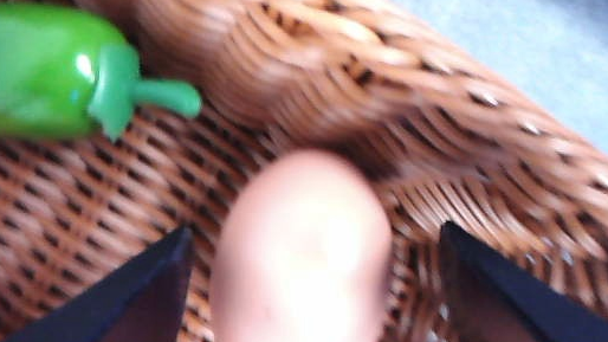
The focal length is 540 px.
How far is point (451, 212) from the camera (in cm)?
14.1
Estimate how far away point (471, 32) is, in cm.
17.1
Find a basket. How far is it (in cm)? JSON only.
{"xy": [286, 39], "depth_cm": 11.1}
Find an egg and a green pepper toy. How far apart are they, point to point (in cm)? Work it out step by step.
Egg: pixel (301, 272), depth ≈ 11.6 cm
Green pepper toy: pixel (30, 69), depth ≈ 11.3 cm
Gap in the image plane ≈ 7.1 cm
Depth gap = 11.6 − 11.3 = 0.3 cm
Distance = √(gap in the image plane² + depth gap²) = √(7.1² + 0.3²) = 7.1 cm
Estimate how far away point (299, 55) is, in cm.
11.2
